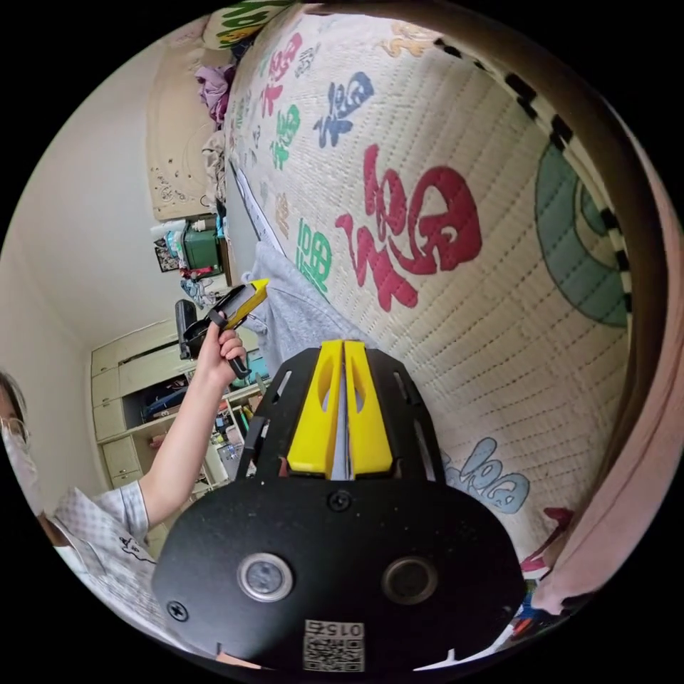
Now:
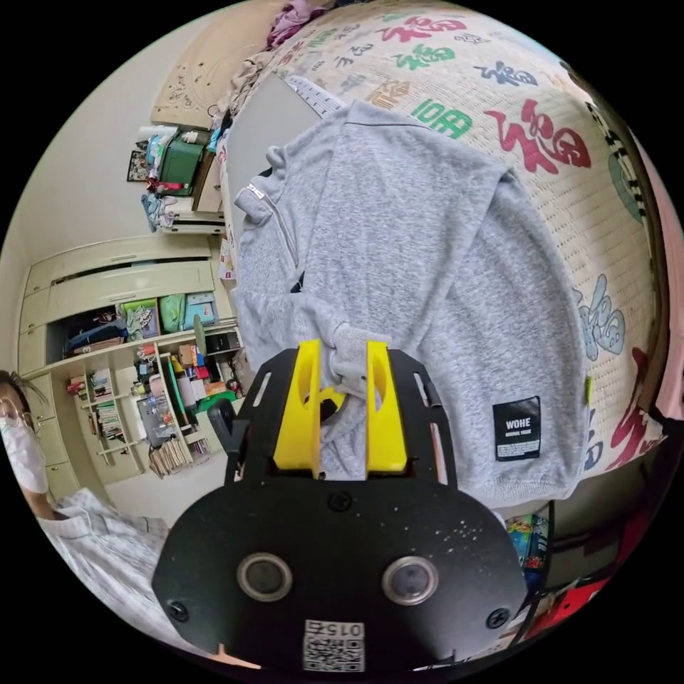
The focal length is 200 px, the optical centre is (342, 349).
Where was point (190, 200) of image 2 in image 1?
[223, 277]
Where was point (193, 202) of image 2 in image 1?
[226, 278]
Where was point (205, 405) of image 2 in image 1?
hidden
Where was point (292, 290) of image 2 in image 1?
hidden
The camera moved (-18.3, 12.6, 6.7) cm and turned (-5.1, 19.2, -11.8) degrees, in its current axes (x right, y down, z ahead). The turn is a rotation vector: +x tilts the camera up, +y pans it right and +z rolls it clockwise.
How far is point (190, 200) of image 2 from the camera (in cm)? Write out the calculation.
Match in image 1: (223, 277)
Lens distortion: too large to triangulate
Depth ≈ 108.5 cm
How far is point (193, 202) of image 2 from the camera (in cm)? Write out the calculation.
Match in image 1: (226, 278)
Lens distortion: too large to triangulate
Depth ≈ 107.6 cm
